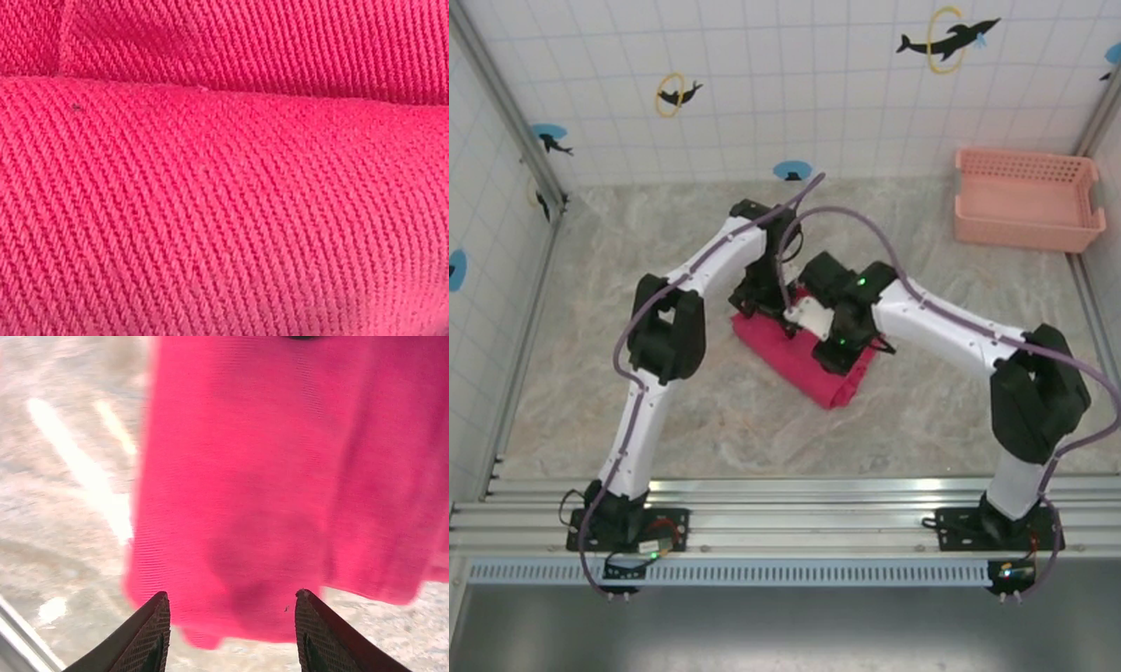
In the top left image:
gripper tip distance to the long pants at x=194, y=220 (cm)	3.5
